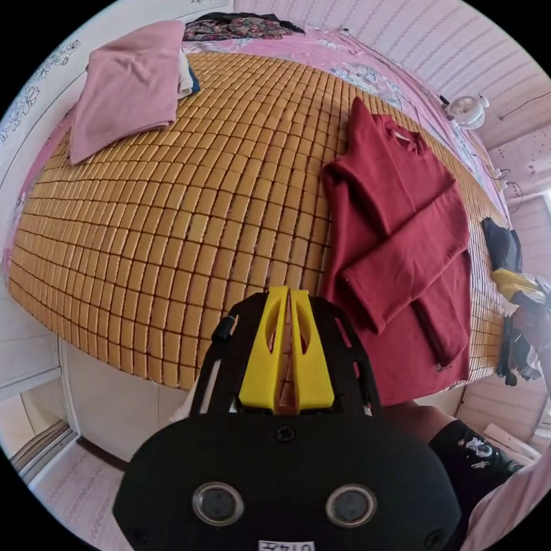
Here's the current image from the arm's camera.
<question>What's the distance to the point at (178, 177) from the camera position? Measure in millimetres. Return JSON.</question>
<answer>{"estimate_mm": 247}</answer>
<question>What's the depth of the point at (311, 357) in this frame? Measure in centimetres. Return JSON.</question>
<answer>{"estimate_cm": 7.3}</answer>
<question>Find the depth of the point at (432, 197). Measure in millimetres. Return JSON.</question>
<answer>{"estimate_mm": 342}</answer>
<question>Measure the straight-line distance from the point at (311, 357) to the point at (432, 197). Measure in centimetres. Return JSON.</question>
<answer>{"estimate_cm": 52.0}</answer>
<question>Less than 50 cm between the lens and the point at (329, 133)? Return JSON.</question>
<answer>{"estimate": true}</answer>
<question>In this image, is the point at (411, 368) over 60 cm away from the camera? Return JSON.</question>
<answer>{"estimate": false}</answer>
